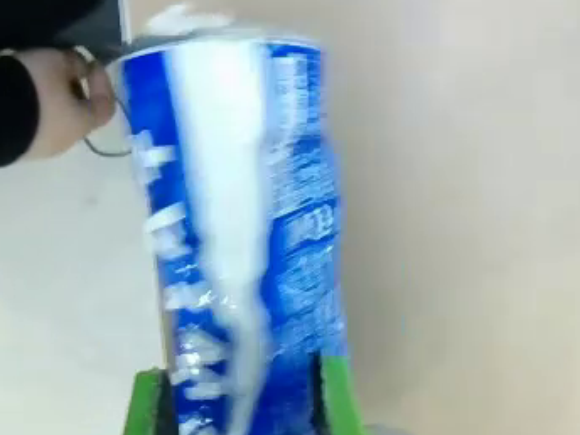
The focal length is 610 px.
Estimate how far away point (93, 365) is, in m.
1.189
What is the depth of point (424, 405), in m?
0.185
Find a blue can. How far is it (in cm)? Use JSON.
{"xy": [233, 157], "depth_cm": 13.1}
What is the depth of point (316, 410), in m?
0.137
